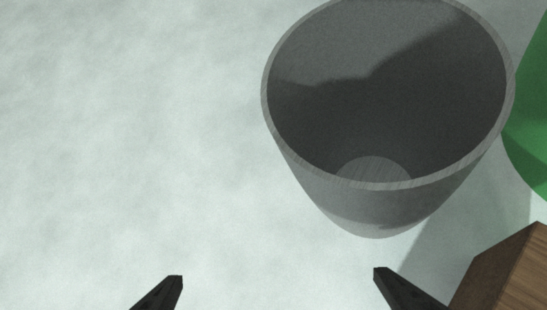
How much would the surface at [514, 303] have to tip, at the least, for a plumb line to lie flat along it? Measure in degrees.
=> 90
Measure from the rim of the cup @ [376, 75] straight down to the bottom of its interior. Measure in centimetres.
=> 15
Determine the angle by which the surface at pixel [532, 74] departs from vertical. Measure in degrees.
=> 2
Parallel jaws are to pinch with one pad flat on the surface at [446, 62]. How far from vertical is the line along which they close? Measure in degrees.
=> 89
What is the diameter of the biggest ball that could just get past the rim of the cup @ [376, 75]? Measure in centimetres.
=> 9
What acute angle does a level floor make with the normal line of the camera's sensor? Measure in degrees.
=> 62
